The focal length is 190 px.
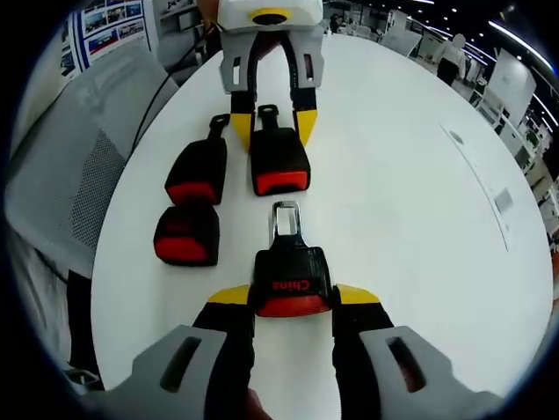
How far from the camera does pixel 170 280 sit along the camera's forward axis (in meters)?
0.132

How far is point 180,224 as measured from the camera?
12.5 centimetres

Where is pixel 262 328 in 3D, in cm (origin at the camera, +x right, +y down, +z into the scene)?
(-1.3, 8.6, 11.6)

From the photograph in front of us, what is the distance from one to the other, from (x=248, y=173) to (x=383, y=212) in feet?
0.476

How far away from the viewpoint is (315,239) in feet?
0.502

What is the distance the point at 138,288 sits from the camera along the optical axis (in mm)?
125

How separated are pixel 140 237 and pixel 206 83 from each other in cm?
37.6

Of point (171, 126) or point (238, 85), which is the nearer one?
point (238, 85)

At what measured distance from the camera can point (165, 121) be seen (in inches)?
10.31

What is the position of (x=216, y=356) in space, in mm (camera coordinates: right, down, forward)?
(-22, 49, 46)

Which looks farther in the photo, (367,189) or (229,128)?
(229,128)

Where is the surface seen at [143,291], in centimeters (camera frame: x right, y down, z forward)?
(-12.3, 7.4, 12.4)

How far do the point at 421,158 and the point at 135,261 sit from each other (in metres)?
0.381

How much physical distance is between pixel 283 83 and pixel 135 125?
31.1 centimetres

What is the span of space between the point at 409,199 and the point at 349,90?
9.81 inches

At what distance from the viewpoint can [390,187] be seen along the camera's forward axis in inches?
7.23

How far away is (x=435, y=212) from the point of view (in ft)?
0.545

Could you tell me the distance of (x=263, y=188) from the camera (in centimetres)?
16.0

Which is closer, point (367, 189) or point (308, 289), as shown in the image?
point (308, 289)

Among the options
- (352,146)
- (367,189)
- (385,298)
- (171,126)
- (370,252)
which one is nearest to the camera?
(385,298)

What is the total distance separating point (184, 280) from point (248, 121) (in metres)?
0.153

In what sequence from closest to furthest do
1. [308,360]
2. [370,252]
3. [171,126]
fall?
[308,360], [370,252], [171,126]

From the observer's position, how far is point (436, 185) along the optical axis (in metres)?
0.188
